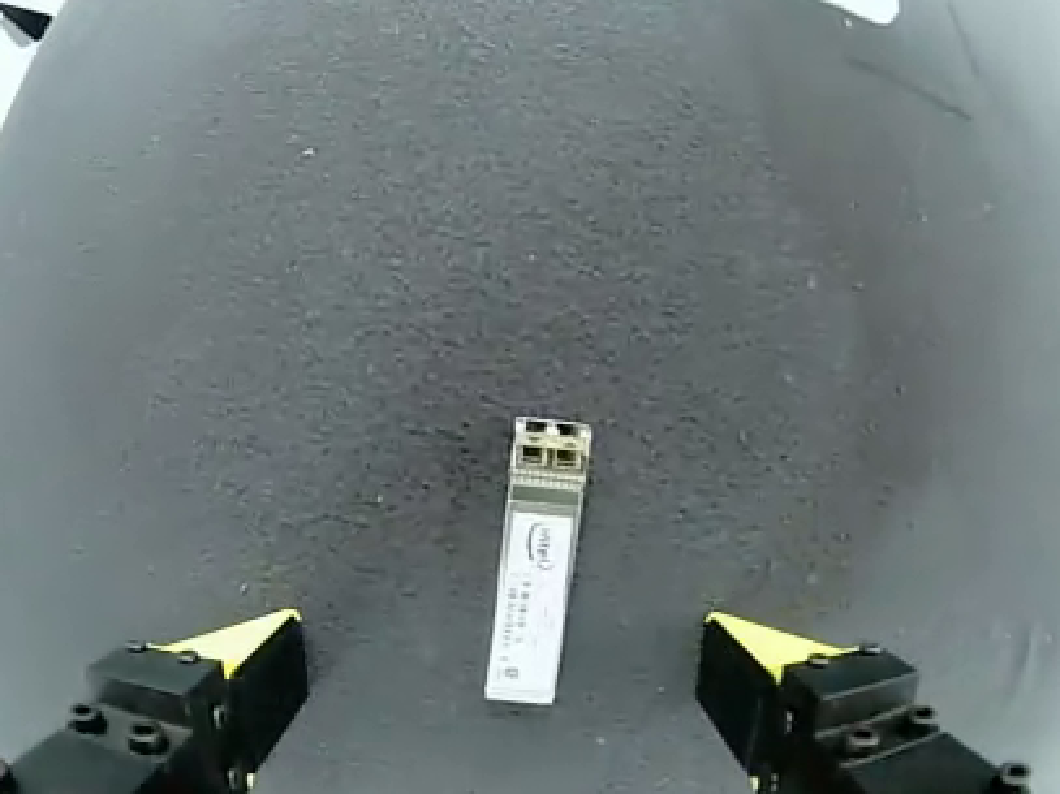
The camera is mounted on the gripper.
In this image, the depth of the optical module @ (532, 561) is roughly 100 mm.
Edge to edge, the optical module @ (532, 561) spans 14 mm.
